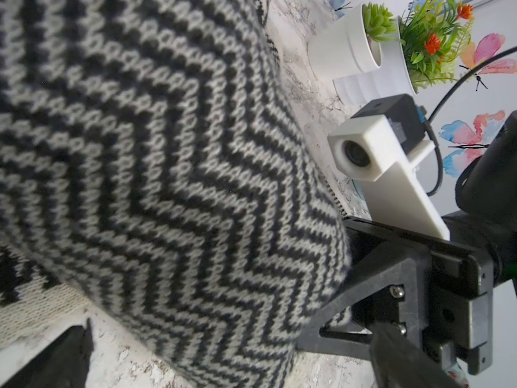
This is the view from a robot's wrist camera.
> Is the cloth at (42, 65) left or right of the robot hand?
That's left.
